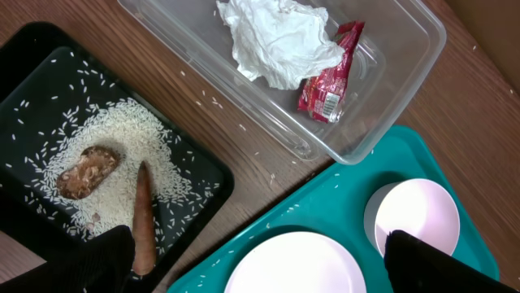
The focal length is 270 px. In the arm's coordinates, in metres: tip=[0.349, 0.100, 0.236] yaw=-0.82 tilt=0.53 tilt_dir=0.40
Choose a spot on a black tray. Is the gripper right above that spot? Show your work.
Black tray: pixel (33, 49)
Where the gripper would land: (221, 180)
Error right in the picture ≈ -0.207 m
Error up in the picture ≈ 0.144 m
Picture right, in the arm's axes = (cos(yaw), sin(yaw)) = (cos(-0.82), sin(-0.82)) = (0.682, -0.731)
Picture up, in the arm's axes = (-sin(yaw), cos(yaw)) = (0.731, 0.682)
Move = error right × picture right + error up × picture up = -0.207 × (0.682, -0.731) + 0.144 × (0.731, 0.682) = (-0.036, 0.250) m
New position = tip + move = (0.349, 0.100) + (-0.036, 0.250) = (0.313, 0.350) m
Length of the move = √((-0.036)² + 0.250²) = 0.253 m
Lined up (within 0.02 m)? 0.253 ≥ 0.02, so no
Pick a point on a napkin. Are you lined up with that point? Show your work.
Napkin: pixel (276, 37)
Where the gripper would land: (221, 180)
Error right in the picture ≈ 0.056 m
Error up in the picture ≈ 0.167 m
Picture right, in the arm's axes = (cos(yaw), sin(yaw)) = (cos(-0.82), sin(-0.82)) = (0.682, -0.731)
Picture up, in the arm's axes = (-sin(yaw), cos(yaw)) = (0.731, 0.682)
Move = error right × picture right + error up × picture up = 0.056 × (0.682, -0.731) + 0.167 × (0.731, 0.682) = (0.160, 0.073) m
New position = tip + move = (0.349, 0.100) + (0.160, 0.073) = (0.509, 0.173) m
Length of the move = √(0.160² + 0.073²) = 0.176 m
Lined up (within 0.02 m)? 0.176 ≥ 0.02, so no
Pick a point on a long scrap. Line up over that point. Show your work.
Long scrap: pixel (144, 216)
Where the gripper would land: (221, 180)
Error right in the picture ≈ -0.087 m
Error up in the picture ≈ -0.038 m
Picture right, in the arm's axes = (cos(yaw), sin(yaw)) = (cos(-0.82), sin(-0.82)) = (0.682, -0.731)
Picture up, in the arm's axes = (-sin(yaw), cos(yaw)) = (0.731, 0.682)
Move = error right × picture right + error up × picture up = -0.087 × (0.682, -0.731) + (-0.038) × (0.731, 0.682) = (-0.087, 0.038) m
New position = tip + move = (0.349, 0.100) + (-0.087, 0.038) = (0.262, 0.138) m
Length of the move = √((-0.087)² + 0.038²) = 0.095 m
Lined up before the move (within 0.02 m)? 0.095 ≥ 0.02, so no
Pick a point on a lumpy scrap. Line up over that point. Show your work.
Lumpy scrap: pixel (88, 170)
Where the gripper would land: (221, 180)
Error right in the picture ≈ -0.143 m
Error up in the picture ≈ 0.013 m
Picture right, in the arm's axes = (cos(yaw), sin(yaw)) = (cos(-0.82), sin(-0.82)) = (0.682, -0.731)
Picture up, in the arm's axes = (-sin(yaw), cos(yaw)) = (0.731, 0.682)
Move = error right × picture right + error up × picture up = -0.143 × (0.682, -0.731) + 0.013 × (0.731, 0.682) = (-0.088, 0.113) m
New position = tip + move = (0.349, 0.100) + (-0.088, 0.113) = (0.261, 0.213) m
Length of the move = √((-0.088)² + 0.113²) = 0.143 m
Lined up before the move (within 0.02 m)? 0.143 ≥ 0.02, so no
